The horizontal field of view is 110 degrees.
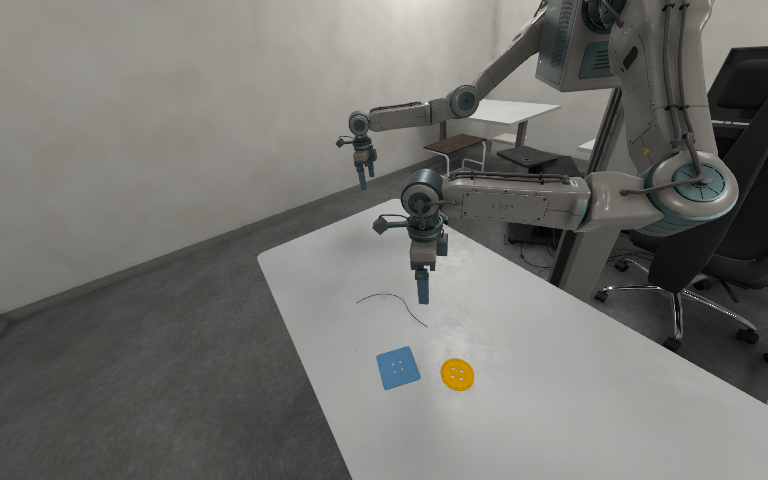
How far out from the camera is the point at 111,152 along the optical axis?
1.976 m

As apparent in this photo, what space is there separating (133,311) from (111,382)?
612 millimetres

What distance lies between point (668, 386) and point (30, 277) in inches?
139.16

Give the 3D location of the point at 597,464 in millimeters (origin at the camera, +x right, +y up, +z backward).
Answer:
(368, -387, -469)

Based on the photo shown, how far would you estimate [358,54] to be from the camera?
2.600 meters

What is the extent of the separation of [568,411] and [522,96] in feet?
12.411

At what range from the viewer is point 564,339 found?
660 millimetres

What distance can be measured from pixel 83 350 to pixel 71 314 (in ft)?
1.743

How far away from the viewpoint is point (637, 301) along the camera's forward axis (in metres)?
1.591

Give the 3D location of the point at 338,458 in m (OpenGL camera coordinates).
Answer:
(-0.190, -0.913, -1.140)

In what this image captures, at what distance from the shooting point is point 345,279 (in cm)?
92.2

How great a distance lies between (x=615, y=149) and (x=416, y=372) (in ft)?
2.809

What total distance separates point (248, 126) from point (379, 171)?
58.05 inches

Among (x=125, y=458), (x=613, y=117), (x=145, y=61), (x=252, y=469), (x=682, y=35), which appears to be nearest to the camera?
(x=682, y=35)

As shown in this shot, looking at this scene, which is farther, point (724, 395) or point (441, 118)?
point (441, 118)

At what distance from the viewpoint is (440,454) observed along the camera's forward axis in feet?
1.658

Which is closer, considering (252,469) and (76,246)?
(252,469)

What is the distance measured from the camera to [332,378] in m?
0.647

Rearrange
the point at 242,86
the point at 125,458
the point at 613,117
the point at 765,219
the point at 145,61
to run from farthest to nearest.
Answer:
the point at 242,86, the point at 145,61, the point at 125,458, the point at 765,219, the point at 613,117

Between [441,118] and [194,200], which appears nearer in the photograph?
[441,118]

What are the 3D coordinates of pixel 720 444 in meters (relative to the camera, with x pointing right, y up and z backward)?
(0.583, -0.354, -0.472)

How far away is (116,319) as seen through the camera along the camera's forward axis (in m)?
1.958

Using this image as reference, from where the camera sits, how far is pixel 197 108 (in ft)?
6.987
